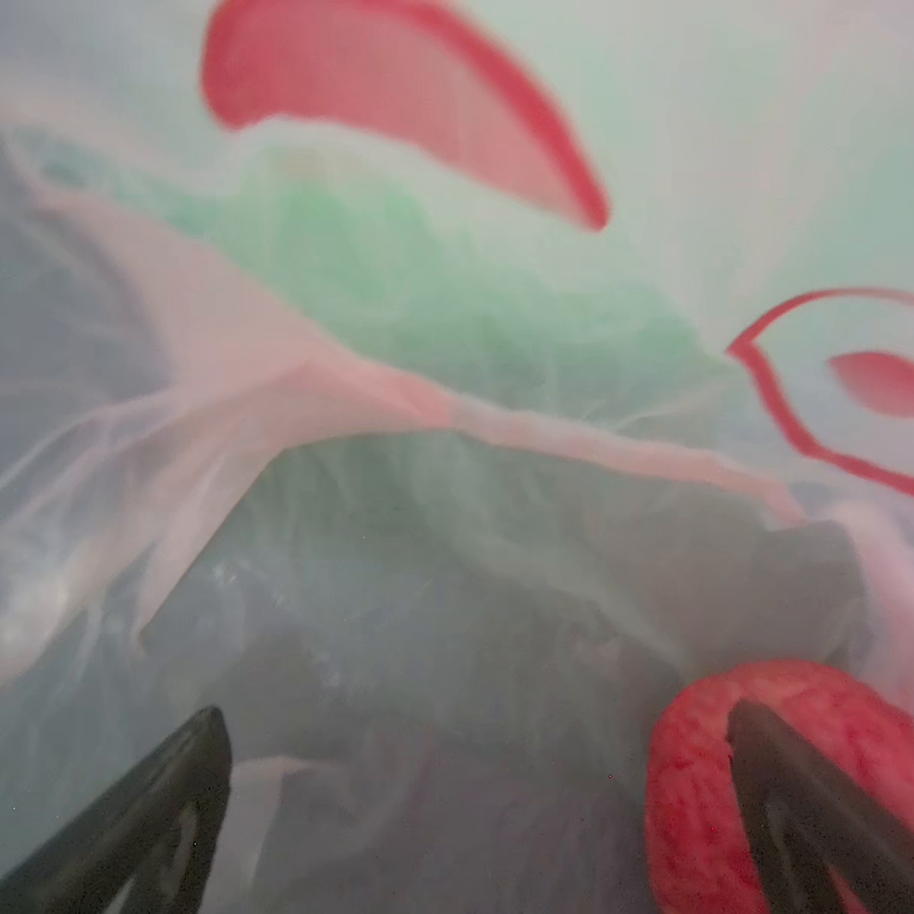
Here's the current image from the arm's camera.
relative position of the apple seen at (689, 759) wrt fingertips in gripper coords Answer: Move 5.9cm right, 3.7cm down and 2.3cm forward.
